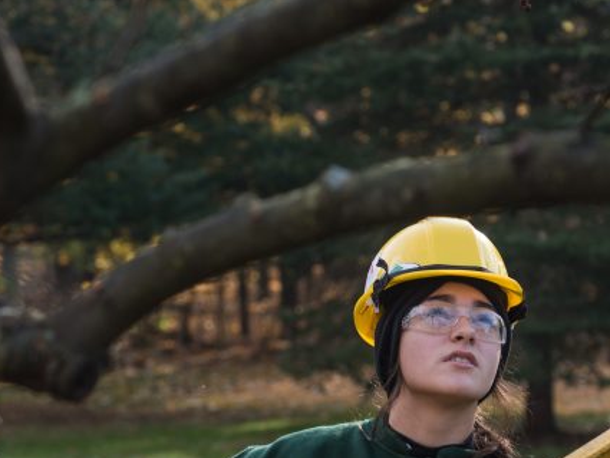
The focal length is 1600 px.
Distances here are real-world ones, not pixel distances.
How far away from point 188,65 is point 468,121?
17.2 meters

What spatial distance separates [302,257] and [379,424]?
1611cm

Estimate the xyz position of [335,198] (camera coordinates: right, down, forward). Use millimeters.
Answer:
(33, -32, 1729)

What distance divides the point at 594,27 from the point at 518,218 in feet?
8.64

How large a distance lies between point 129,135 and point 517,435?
8.51 feet

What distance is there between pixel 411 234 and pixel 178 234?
6.08 feet

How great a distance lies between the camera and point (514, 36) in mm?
18031

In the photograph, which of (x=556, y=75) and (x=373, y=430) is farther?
(x=556, y=75)

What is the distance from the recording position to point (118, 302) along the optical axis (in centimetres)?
183

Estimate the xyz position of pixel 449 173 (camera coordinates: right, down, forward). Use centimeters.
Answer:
(15, -6, 170)

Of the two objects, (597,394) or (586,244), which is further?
(597,394)

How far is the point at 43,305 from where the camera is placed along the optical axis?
4.36 m

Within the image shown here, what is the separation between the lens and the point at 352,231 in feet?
5.90

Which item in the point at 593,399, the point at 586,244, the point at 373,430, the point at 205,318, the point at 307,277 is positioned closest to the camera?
the point at 373,430

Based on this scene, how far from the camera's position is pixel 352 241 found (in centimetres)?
1765

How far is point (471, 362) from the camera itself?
11.4 ft

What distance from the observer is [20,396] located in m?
24.0

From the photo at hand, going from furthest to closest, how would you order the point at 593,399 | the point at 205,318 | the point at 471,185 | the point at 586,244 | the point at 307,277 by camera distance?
the point at 205,318
the point at 307,277
the point at 593,399
the point at 586,244
the point at 471,185

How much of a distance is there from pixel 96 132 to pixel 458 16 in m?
16.6

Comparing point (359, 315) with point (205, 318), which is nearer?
point (359, 315)

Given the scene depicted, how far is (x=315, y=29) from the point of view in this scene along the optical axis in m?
1.65

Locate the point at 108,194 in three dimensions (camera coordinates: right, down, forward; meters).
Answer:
(-2.38, -0.41, 19.56)

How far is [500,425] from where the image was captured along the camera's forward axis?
3889mm
